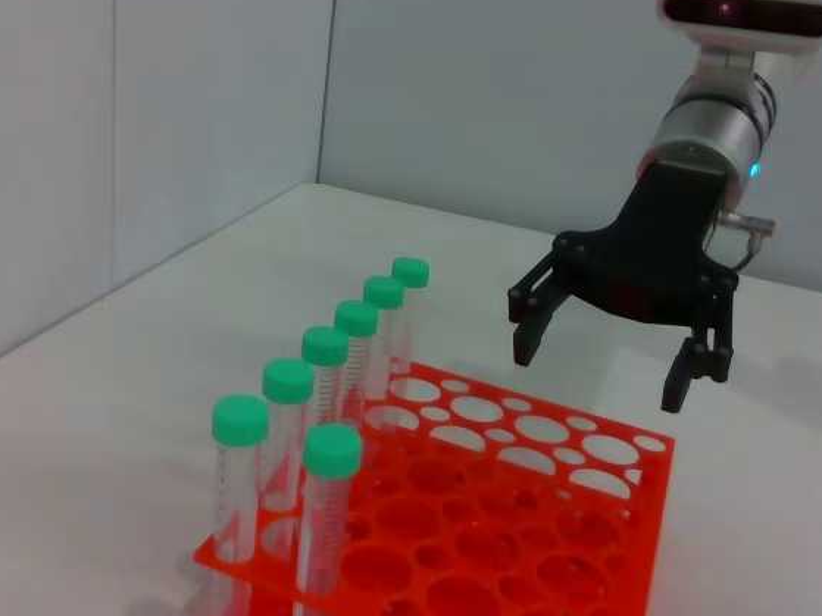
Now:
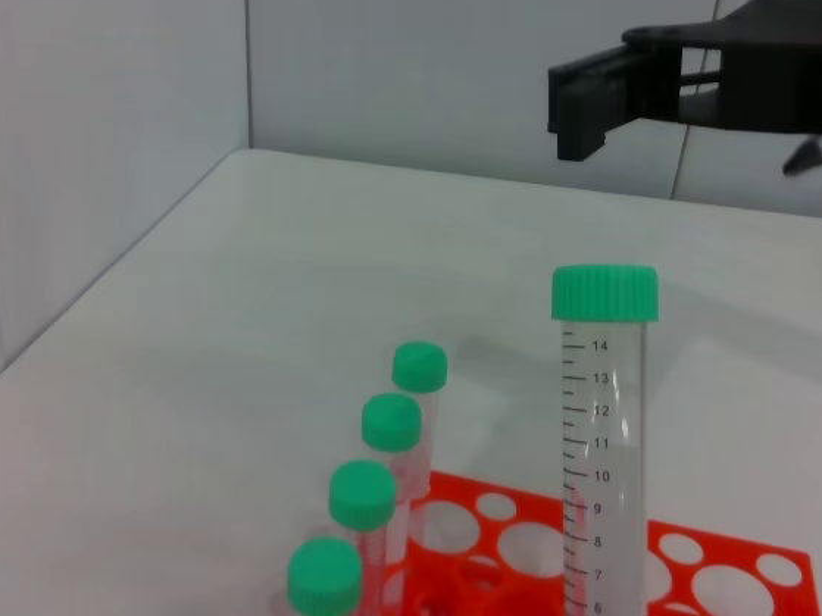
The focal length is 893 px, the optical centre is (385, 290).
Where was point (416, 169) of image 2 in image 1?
[449, 215]
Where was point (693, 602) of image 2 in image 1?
[580, 446]
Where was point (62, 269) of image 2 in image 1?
[162, 233]
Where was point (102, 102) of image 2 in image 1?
[210, 114]
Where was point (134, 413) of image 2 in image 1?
[204, 330]
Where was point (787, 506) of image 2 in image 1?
[690, 450]
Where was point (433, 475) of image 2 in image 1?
[413, 364]
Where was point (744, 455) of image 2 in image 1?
[666, 417]
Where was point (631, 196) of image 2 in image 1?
hidden
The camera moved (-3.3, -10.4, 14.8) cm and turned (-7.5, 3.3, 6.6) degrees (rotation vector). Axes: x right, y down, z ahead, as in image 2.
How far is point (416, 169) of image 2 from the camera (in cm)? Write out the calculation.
Match in image 1: (449, 215)
Lens distortion: small
Without the rotation = (449, 215) rotated by (7.5, -3.3, -6.6) degrees = (382, 92)
Parallax in y = 92 - 169 = -77 px
Pixels from centre = 92 - 290 = -198 px
Depth = (focal length * move down - pixels from centre * move ahead) / parallax = (893 * (-10.4) - (-198) * 14.8) / (-77) = (-9287.2 - (-2930.4)) / (-77) = -6356.8 / (-77) = 82.6 cm
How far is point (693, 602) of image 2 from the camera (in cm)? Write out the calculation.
Match in image 1: (580, 446)
Lens distortion: small
Without the rotation = (580, 446) rotated by (7.5, -3.3, -6.6) degrees = (534, 307)
Parallax in y = 307 - 602 = -295 px
Pixels from centre = 307 - 290 = 17 px
Depth = (focal length * move down - pixels from centre * move ahead) / parallax = (893 * (-10.4) - 17 * 14.8) / (-295) = (-9287.2 - 251.6) / (-295) = -9538.8 / (-295) = 32.3 cm
